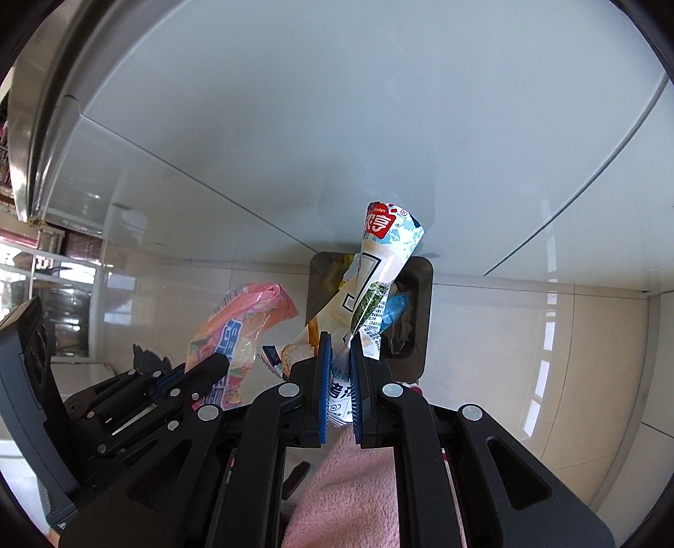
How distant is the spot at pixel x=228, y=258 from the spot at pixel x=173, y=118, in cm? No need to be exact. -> About 77 centimeters
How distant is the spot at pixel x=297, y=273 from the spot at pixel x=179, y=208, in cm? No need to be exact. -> About 50 centimeters
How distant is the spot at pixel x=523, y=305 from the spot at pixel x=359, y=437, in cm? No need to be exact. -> About 72 centimeters
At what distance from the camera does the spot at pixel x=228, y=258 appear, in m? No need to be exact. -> About 0.84 meters
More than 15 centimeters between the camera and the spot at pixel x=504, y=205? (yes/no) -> Yes
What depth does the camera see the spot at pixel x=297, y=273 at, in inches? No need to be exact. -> About 32 inches
